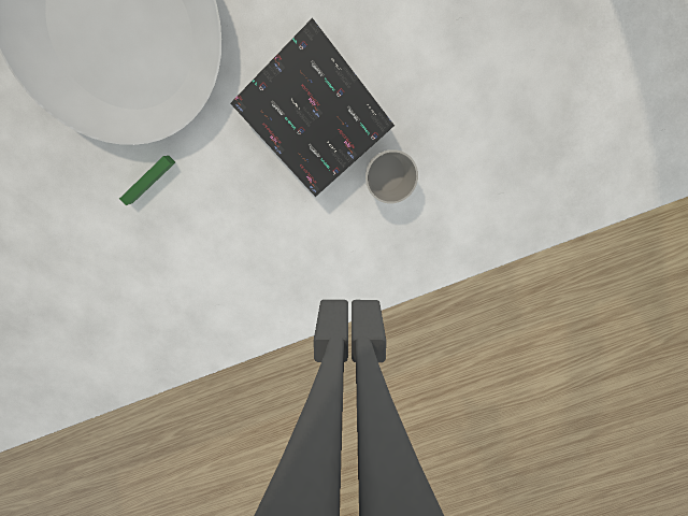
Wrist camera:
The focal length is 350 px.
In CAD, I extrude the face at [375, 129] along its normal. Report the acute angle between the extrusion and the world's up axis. 0°
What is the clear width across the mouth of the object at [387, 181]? 2.1 inches
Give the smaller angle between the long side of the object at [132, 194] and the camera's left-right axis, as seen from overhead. 39°
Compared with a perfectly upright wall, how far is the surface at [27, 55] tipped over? 56°
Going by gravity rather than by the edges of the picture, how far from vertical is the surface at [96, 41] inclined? 90°
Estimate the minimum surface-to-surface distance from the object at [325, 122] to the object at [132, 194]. 3.9 inches
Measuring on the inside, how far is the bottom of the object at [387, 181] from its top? 1.7 inches
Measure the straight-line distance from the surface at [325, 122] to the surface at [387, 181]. 4.1 inches
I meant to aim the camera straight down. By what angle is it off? 20°
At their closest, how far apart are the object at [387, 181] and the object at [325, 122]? 0.4 inches
